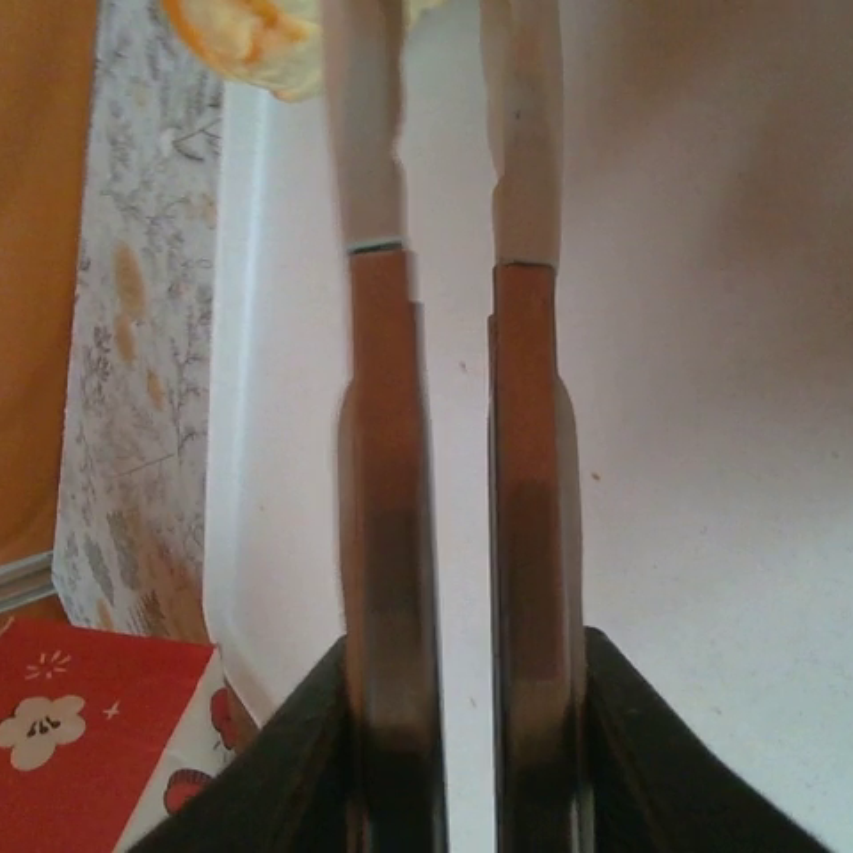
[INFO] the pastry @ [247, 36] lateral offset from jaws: Left: 5 centimetres
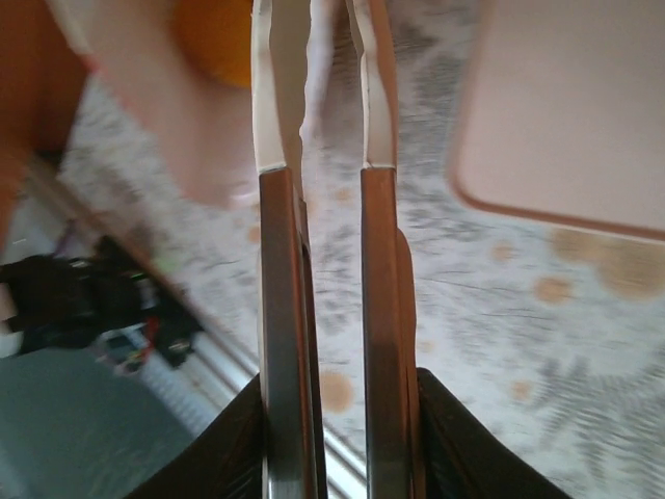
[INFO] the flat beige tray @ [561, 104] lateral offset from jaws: Right: 16 centimetres
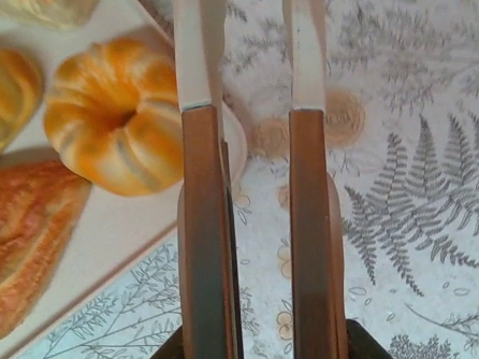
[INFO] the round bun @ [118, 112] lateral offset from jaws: Left: 9 centimetres
